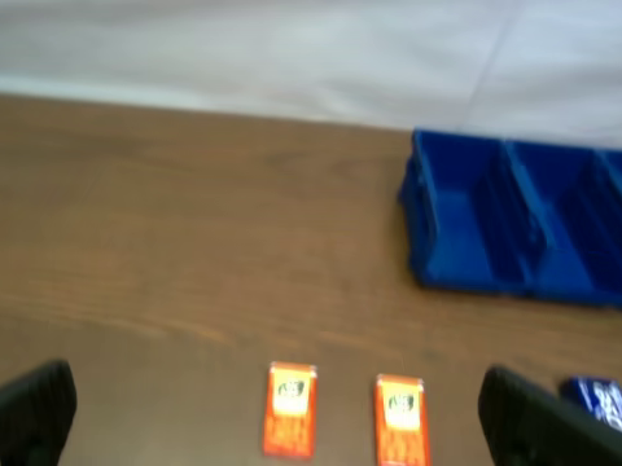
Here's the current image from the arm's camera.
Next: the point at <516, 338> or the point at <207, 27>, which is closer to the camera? The point at <516, 338>
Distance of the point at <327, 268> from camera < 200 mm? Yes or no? No
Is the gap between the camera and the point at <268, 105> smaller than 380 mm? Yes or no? No
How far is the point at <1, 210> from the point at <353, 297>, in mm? 384 mm
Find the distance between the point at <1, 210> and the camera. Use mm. 421 mm
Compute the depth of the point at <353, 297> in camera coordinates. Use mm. 405 mm
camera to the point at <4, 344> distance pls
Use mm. 326 mm
